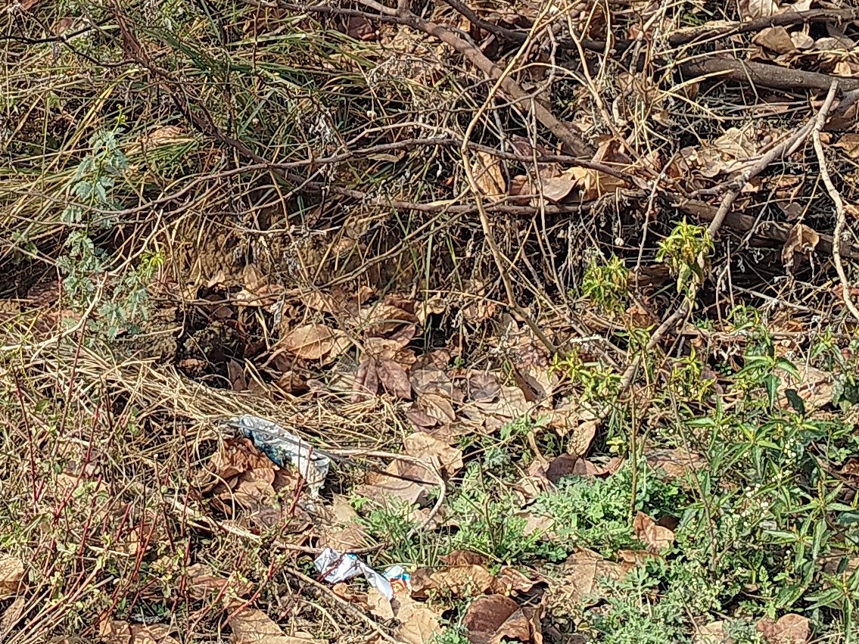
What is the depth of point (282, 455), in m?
3.08
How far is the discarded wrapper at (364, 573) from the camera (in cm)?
282.6
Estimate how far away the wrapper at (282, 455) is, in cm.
310.1
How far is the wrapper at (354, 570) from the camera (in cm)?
282.6
